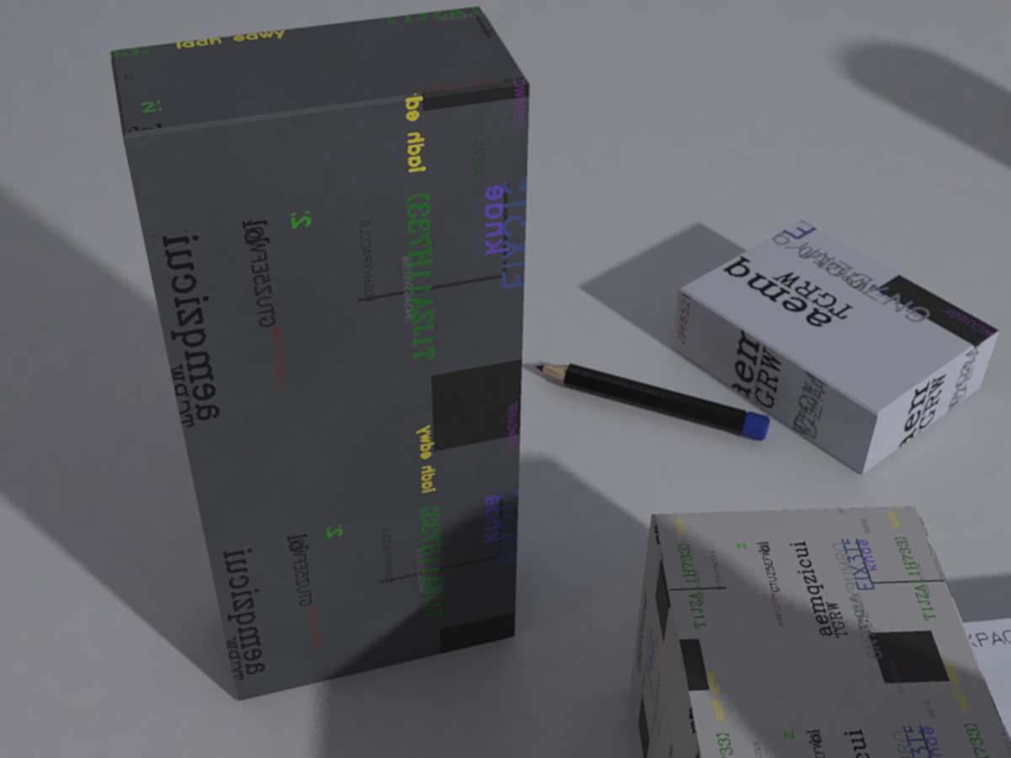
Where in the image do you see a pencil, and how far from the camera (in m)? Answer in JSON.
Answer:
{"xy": [660, 400], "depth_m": 0.463}

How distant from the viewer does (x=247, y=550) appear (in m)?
0.336

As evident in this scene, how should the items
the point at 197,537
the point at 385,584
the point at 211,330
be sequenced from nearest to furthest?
the point at 211,330
the point at 385,584
the point at 197,537

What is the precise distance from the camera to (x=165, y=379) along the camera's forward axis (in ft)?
1.572

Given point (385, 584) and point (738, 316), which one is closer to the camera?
point (385, 584)

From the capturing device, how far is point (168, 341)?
28.7 centimetres

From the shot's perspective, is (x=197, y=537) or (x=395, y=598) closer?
(x=395, y=598)

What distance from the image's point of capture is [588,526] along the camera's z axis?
427mm

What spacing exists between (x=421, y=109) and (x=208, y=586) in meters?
0.197

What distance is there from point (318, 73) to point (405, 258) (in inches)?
1.75

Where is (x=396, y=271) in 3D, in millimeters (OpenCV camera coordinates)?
(-24, -24, 293)

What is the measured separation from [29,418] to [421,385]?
20.8 cm

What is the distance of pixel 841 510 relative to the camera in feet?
1.092

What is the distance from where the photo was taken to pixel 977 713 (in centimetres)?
28.7

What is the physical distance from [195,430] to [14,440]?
7.02 inches

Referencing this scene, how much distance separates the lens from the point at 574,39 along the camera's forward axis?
2.253ft

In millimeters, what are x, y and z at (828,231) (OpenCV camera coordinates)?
(137, -63, 556)

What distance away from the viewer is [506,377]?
323 millimetres
